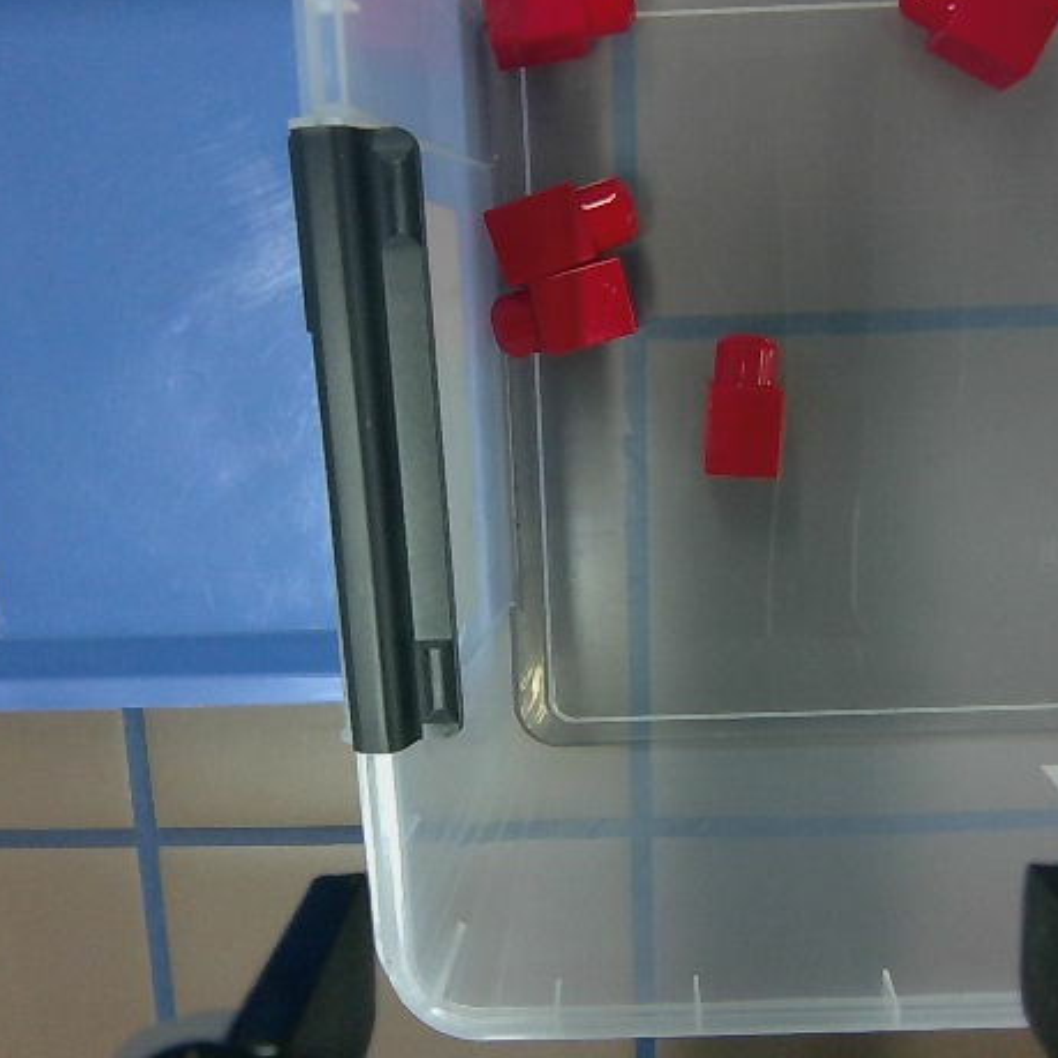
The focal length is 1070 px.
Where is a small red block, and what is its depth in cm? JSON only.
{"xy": [747, 399], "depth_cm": 43.6}
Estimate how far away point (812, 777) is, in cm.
50.3
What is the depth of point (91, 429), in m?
0.476
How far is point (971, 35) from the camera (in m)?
0.413
